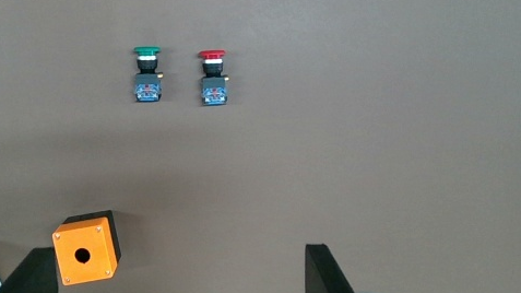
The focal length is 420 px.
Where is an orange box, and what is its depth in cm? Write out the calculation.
Pixel: (86, 244)
Edge pixels: (80, 216), (93, 280)
Apparent span = √((93 − 80)² + (280 − 216)²) = 65 px
Physical span ≈ 9.3 cm
Distance from the camera = focal length × physical span ÷ apparent span = 420 × 9.3 ÷ 65 = 60.1 cm
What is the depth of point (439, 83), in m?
0.633
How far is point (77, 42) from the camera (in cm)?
62.9
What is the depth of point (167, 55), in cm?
63.0
